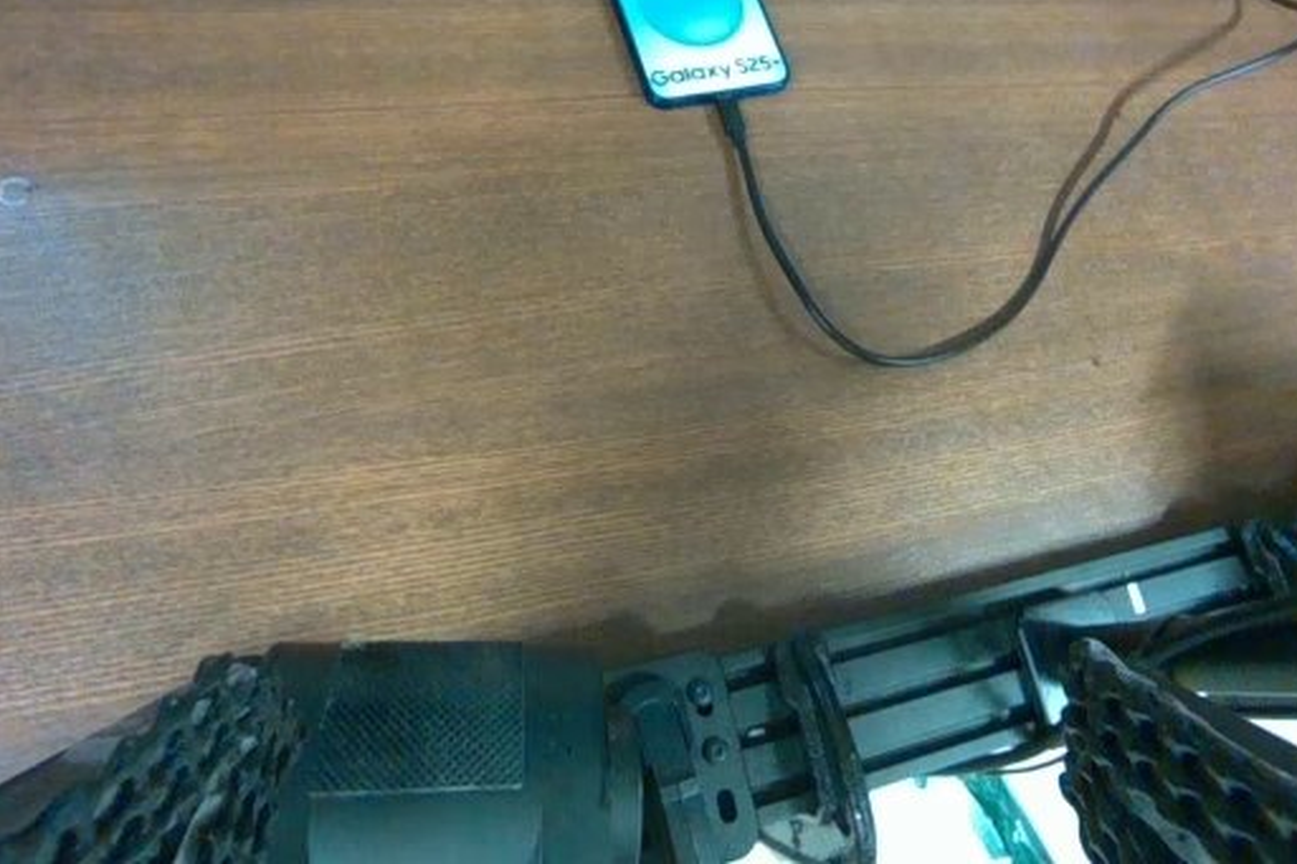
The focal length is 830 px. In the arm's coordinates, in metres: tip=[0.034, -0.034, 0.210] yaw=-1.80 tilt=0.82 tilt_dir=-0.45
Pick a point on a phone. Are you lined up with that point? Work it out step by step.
Phone: at (702, 44)
Spot straight below the gripper: (541, 697)
Error right in the image ≈ 0.059 m
Error up in the image ≈ 0.302 m
Image right, in the arm's axes = (cos(yaw), sin(yaw)) = (cos(-1.80), sin(-1.80)) = (-0.227, -0.974)
Image up, in the arm's axes = (-sin(yaw), cos(yaw)) = (0.974, -0.227)
Move = error right × image right + error up × image up = 0.059 × (-0.227, -0.974) + 0.302 × (0.974, -0.227) = (0.281, -0.126) m
Goal = tip + move = (0.034, -0.034) + (0.281, -0.126) = (0.315, -0.160) m
Length of the move = √(0.281² + (-0.126)²) = 0.308 m
Lined up (within 0.02 m)? 0.308 ≥ 0.02, so no
